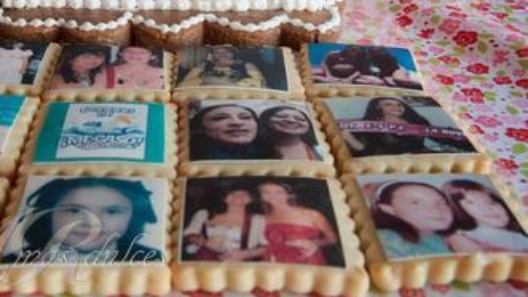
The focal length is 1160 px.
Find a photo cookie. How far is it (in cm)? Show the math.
Pixel: (267, 237)
Opposite edges: (177, 229), (358, 246)
Size in pixels = √((358 - 177)² + (246 - 229)²) = 182 px
True size ≈ 6.4 cm
Depth = focal length × true size / size in pixels = 1160 × 6.4 / 182 = 40.8 cm
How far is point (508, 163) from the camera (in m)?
0.48
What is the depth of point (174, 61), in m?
0.52
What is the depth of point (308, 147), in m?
0.46
